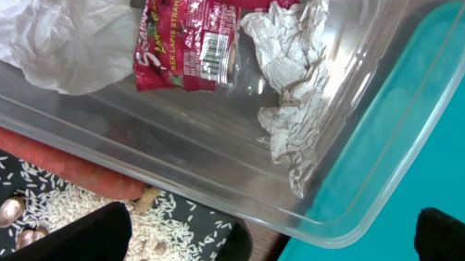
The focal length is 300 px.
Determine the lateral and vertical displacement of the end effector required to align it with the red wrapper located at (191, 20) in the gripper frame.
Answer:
Left: 5.5 cm, up: 3.9 cm
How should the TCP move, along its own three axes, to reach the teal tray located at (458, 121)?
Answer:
Right: 16.7 cm, down: 5.3 cm, forward: 16.8 cm
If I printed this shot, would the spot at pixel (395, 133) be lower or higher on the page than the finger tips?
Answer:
Higher
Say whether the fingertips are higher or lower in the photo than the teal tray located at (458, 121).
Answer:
Lower
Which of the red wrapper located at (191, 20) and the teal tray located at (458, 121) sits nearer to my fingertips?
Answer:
The red wrapper
